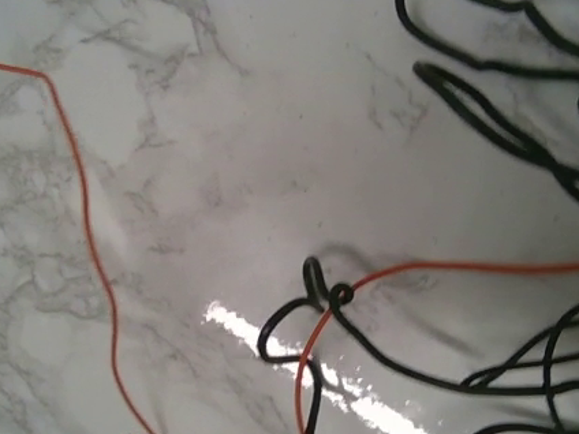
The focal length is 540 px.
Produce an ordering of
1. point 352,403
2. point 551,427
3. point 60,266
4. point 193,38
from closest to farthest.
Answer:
point 551,427 → point 352,403 → point 193,38 → point 60,266

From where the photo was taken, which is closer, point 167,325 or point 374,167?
point 374,167

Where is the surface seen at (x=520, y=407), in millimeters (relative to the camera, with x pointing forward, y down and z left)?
(148, 54, -65)

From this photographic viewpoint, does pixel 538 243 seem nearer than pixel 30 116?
Yes

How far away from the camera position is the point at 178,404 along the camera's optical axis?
7.84 inches

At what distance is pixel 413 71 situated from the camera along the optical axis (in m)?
0.163

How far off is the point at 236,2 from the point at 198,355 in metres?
0.125

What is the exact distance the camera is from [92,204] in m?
0.217

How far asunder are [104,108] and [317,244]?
0.105m

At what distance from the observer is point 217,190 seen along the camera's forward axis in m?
0.192

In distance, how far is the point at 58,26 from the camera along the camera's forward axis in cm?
22.6

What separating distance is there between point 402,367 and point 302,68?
99 mm

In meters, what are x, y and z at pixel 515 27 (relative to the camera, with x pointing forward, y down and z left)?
(0.151, -0.051, -0.061)

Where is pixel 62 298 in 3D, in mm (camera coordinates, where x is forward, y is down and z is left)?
(225, 35, 97)

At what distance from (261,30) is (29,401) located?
18.9 centimetres

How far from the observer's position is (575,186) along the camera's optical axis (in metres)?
0.144

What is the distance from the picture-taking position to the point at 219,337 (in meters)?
0.191

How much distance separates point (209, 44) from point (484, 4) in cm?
9.1

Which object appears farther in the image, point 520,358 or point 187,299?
point 187,299

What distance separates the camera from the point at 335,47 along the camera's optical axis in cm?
17.4

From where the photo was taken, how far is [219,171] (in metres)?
0.192

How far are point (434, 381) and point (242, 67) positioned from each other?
0.119m

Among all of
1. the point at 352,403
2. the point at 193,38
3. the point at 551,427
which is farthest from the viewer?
the point at 193,38
